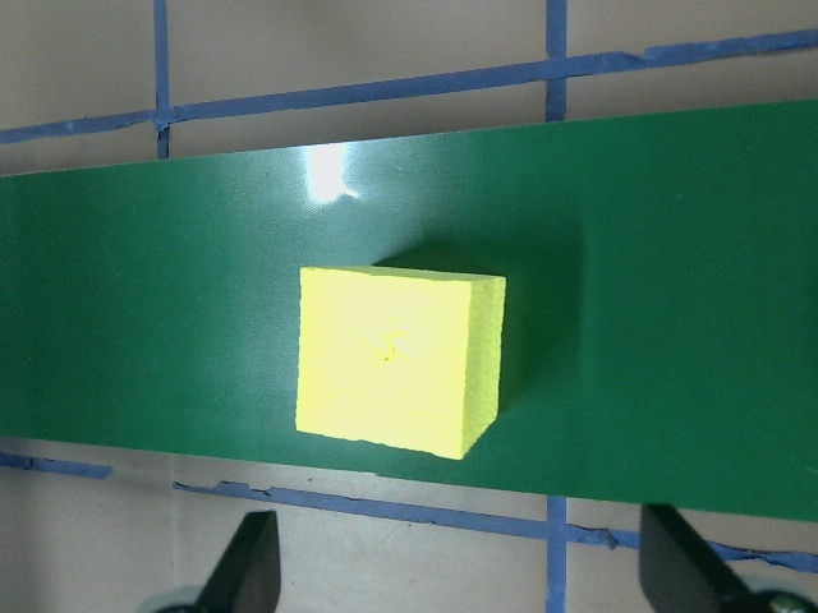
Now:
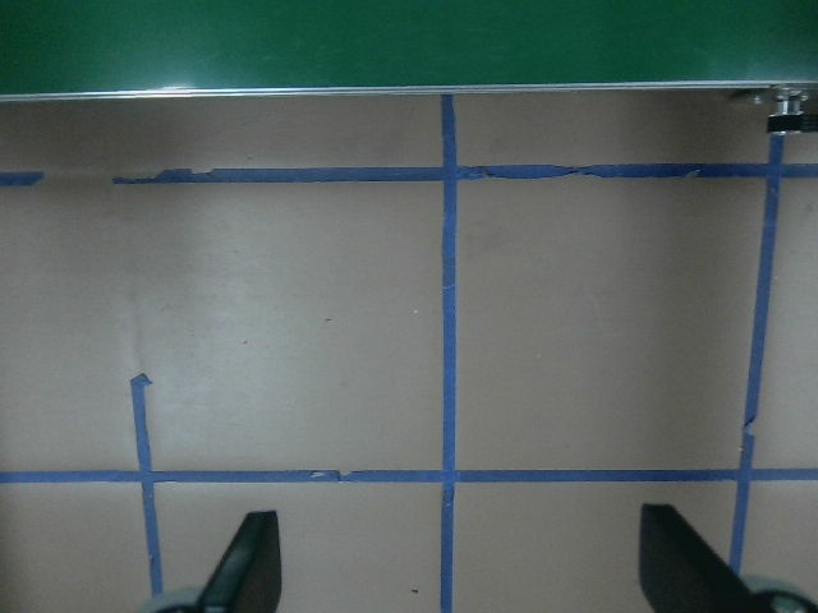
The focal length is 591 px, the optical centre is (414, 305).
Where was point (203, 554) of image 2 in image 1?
out of view
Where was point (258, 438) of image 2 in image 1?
out of view
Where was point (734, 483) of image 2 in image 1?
out of view
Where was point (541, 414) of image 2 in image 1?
out of view
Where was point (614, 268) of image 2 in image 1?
out of view
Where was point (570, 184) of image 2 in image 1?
hidden
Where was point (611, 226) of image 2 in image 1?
out of view
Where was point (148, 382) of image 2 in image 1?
out of view
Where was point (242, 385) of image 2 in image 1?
out of view
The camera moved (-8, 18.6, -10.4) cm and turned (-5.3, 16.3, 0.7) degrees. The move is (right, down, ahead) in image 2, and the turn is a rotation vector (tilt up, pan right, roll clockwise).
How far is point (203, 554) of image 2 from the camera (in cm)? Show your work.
Match in image 1: out of view, so can't triangulate
Estimated depth ≈ 50.7 cm
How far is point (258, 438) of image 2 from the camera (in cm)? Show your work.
Match in image 1: out of view, so can't triangulate
Estimated depth ≈ 48.6 cm
